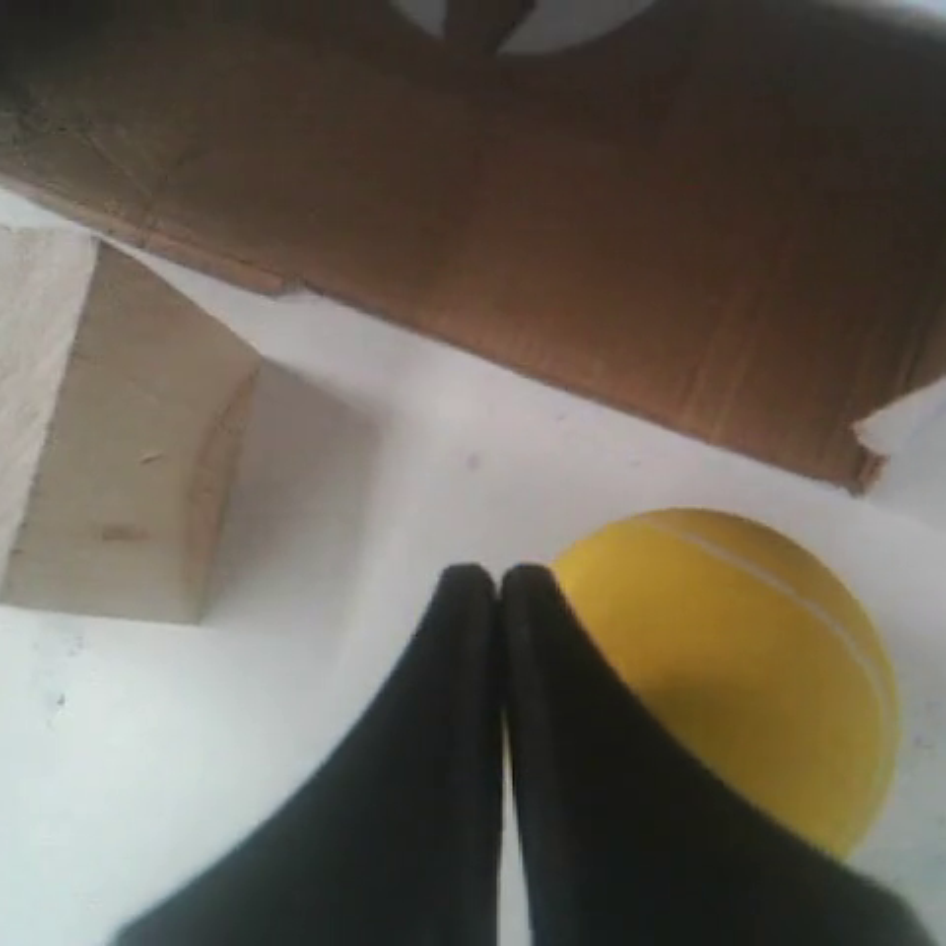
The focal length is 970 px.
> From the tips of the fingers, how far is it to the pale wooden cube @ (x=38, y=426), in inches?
3.5 in.
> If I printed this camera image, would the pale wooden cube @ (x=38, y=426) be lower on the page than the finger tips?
No.
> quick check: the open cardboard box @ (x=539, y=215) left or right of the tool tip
Right.
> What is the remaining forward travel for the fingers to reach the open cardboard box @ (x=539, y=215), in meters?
0.113 m.
